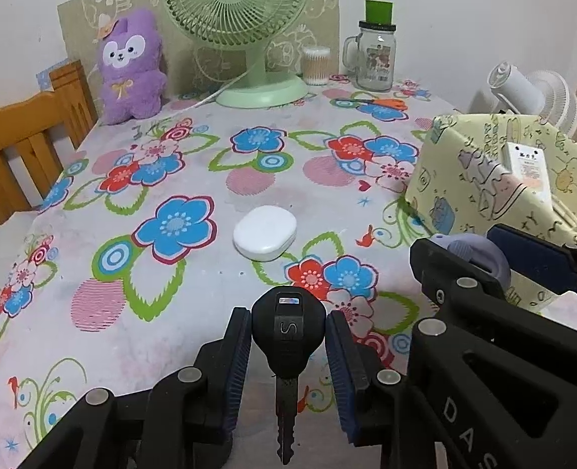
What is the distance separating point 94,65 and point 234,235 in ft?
1.849

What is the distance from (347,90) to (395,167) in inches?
11.26

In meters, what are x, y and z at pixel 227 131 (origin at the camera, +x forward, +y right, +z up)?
(0.426, -0.088, 0.149)

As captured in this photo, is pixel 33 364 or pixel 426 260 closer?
pixel 426 260

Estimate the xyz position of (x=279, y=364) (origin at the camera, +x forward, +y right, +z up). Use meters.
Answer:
(0.111, -0.003, -0.050)

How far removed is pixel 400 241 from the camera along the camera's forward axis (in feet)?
0.843

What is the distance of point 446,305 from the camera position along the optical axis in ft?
0.261

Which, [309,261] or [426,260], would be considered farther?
[309,261]

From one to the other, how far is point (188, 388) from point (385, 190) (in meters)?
0.284

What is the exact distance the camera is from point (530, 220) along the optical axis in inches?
5.76

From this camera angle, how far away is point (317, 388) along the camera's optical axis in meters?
0.170

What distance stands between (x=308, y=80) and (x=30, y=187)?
73.9 cm

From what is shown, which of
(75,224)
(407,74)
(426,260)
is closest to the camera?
(426,260)

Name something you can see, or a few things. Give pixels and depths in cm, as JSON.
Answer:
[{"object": "white oval case", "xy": [265, 233], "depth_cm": 24.7}, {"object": "black key", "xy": [287, 338], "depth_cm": 11.3}, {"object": "flowered table", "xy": [180, 167], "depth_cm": 35.8}]

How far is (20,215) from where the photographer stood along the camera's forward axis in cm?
41.6

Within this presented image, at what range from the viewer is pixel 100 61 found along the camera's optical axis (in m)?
0.442

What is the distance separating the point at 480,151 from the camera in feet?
0.583

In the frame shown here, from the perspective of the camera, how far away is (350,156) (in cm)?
35.9
